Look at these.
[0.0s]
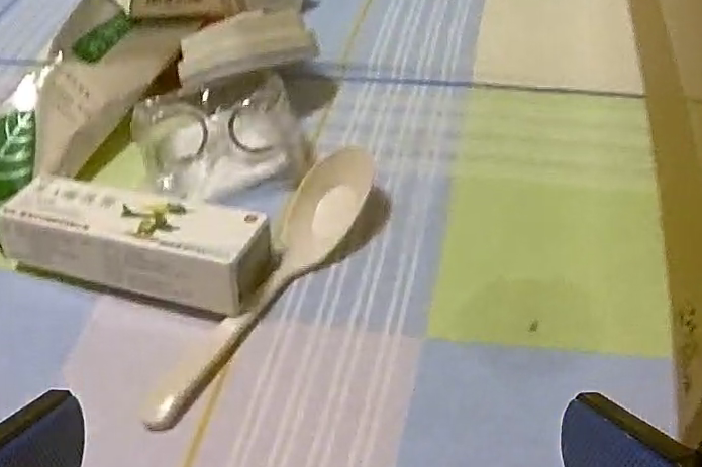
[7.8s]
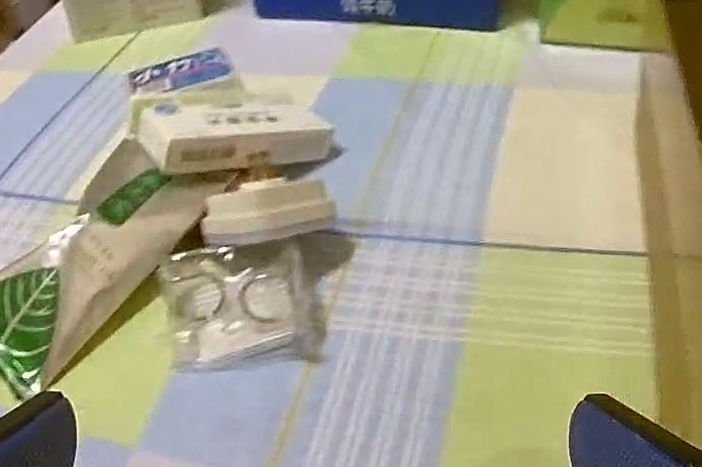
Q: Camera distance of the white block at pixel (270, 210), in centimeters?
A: 40.5 cm
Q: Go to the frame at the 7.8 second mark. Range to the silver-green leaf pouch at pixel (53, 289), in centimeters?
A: 39.6 cm
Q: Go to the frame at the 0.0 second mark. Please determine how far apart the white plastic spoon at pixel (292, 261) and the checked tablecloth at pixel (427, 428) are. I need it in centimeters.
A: 9.9 cm
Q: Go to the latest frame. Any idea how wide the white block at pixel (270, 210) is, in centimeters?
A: 3.3 cm
